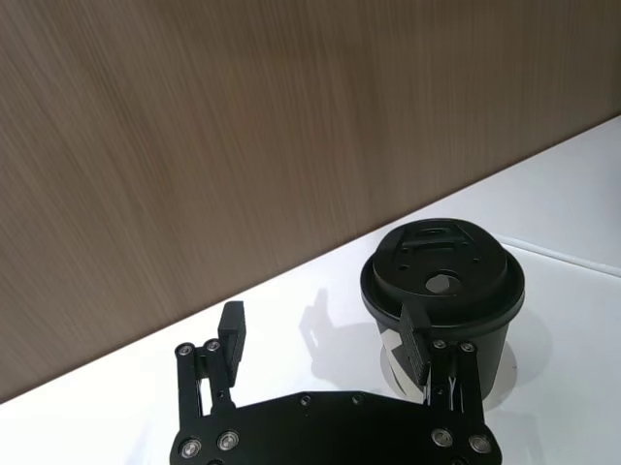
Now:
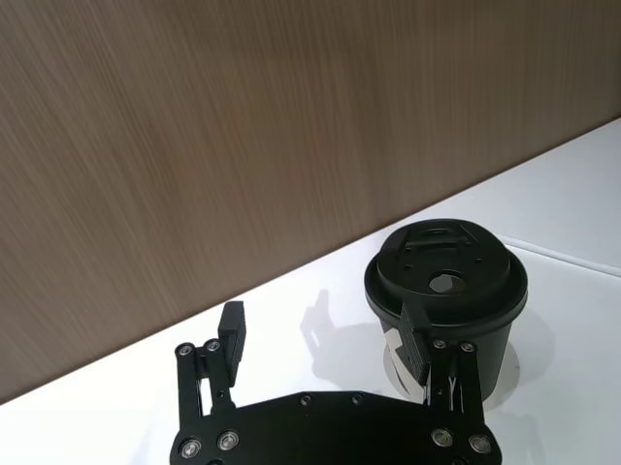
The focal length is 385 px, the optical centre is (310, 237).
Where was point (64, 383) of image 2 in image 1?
[60, 384]
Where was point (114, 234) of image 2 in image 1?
[110, 234]
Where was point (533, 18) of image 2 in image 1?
[531, 16]
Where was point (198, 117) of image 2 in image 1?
[194, 116]
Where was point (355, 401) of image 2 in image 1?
on the gripper
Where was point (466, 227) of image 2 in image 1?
[463, 226]
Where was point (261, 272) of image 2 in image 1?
[258, 272]
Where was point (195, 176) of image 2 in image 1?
[192, 175]
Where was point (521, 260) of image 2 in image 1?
[518, 260]
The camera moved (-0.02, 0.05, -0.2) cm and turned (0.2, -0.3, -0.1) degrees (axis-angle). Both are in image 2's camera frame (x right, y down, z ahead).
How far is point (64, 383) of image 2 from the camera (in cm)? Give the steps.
In image 1: (60, 384)
Lens distortion: small
Without the rotation = (60, 384) rotated by (-0.2, 0.3, 0.1) degrees = (62, 385)
Parallax in x = 62 - 64 = -2 px, too small to triangulate
Depth by eye ≈ 35.2 cm
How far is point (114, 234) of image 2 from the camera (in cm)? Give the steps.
In image 1: (110, 234)
Lens distortion: small
Without the rotation = (110, 234) rotated by (-0.2, 0.3, 0.1) degrees = (113, 235)
Parallax in x = 113 - 114 = -1 px, too small to triangulate
Depth by eye ≈ 32.2 cm
